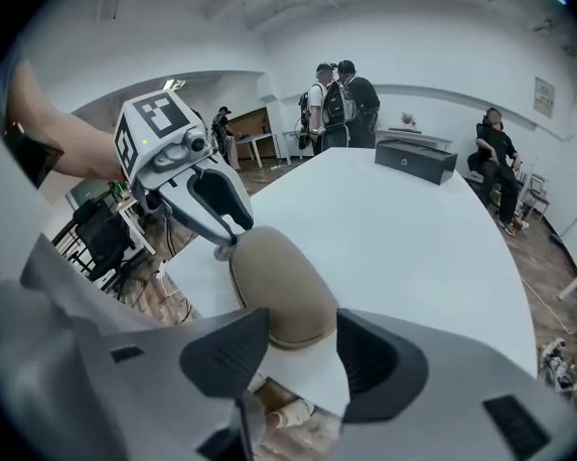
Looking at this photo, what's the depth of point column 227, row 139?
3.15 metres
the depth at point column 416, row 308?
0.13 metres
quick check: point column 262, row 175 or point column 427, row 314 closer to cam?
point column 427, row 314
